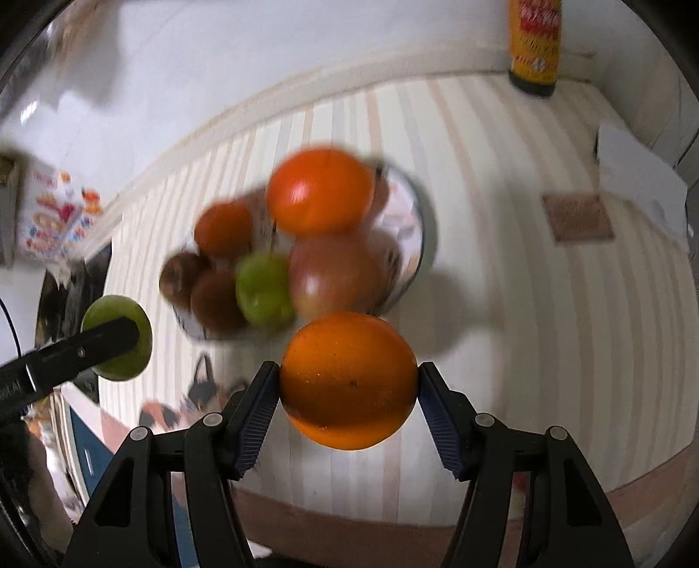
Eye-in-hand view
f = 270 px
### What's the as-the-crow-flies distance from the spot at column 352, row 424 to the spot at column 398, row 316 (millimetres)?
120 millimetres.

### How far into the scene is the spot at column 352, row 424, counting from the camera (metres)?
0.094 metres.

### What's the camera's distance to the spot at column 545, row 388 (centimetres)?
15.1 centimetres.

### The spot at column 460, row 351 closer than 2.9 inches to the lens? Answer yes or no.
No.

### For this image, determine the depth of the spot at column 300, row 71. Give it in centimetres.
25.5 centimetres.

